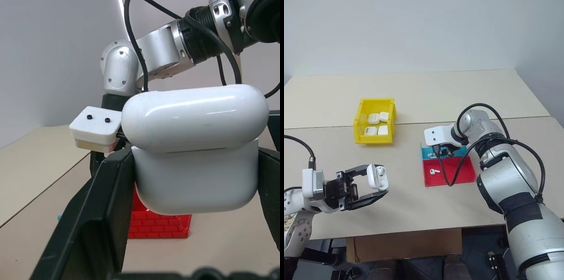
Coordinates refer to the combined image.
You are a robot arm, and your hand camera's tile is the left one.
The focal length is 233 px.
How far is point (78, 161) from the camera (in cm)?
50.0
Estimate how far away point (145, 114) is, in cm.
7.5
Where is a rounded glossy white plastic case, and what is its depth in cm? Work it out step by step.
Location: (195, 156)
Opposite edges: (192, 88), (203, 212)
Size in pixels = sqrt((203 - 192)^2 + (212 - 88)^2) = 124 px
True size: about 4.9 cm
Depth = focal length * true size / size in pixels = 233 * 4.9 / 124 = 9.2 cm
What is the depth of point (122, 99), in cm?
27.4
